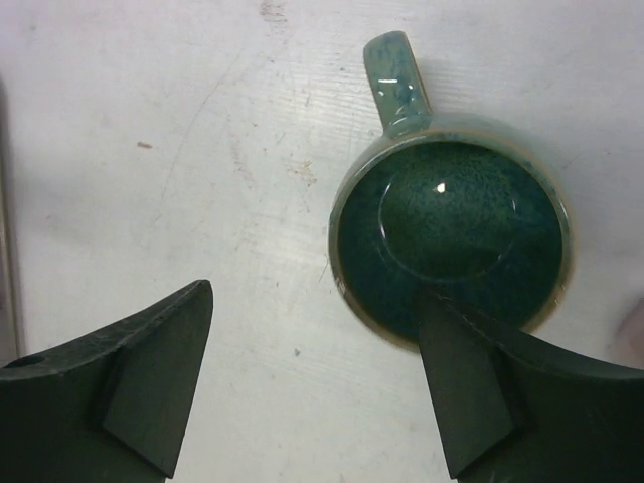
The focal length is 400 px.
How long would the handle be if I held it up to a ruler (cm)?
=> Roughly 3.5 cm.
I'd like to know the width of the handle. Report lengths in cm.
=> Something like 1.9 cm.
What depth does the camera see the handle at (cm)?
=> Looks like 15.7 cm.
